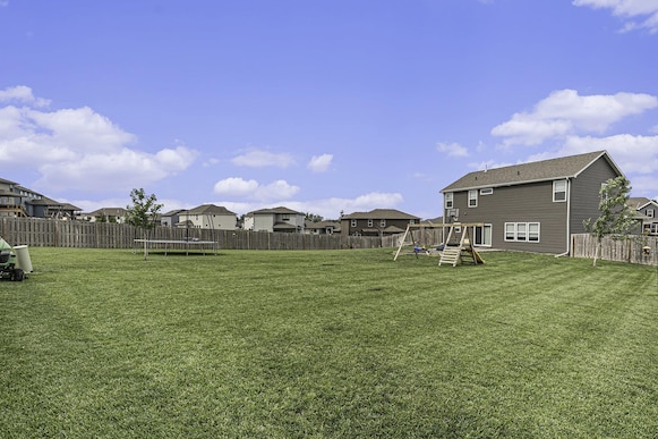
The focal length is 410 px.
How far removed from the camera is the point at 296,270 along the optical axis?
15.1 m

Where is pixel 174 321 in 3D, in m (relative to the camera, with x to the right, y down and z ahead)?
(-2.64, 1.75, 6.90)

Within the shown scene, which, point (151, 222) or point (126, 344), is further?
point (151, 222)

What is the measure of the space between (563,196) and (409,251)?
39.2 feet

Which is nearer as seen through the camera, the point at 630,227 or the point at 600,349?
the point at 600,349

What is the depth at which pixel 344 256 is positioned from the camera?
23.5m

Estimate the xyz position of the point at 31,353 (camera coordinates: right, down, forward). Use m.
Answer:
(-3.83, 1.72, 5.16)

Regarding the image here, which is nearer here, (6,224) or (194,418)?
(194,418)

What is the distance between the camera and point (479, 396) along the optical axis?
4.48 m

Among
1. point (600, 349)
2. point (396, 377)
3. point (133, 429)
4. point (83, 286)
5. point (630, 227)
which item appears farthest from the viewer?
point (630, 227)

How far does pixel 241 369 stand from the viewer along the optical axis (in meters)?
4.89

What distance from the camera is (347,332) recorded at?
659cm

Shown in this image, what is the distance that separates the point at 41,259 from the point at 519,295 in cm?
1752

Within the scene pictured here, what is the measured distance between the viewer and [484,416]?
405cm

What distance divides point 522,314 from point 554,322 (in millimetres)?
674

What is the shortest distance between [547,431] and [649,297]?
11.4 metres

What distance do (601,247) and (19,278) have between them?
99.4 feet

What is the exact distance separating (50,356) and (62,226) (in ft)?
83.8

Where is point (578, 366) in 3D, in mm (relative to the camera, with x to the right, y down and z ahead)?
(3449, 2042, 5656)

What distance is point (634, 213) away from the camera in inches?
909

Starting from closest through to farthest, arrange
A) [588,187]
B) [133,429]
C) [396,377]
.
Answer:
[133,429] → [396,377] → [588,187]

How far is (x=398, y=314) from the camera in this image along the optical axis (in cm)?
807

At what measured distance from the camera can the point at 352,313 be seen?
797 centimetres
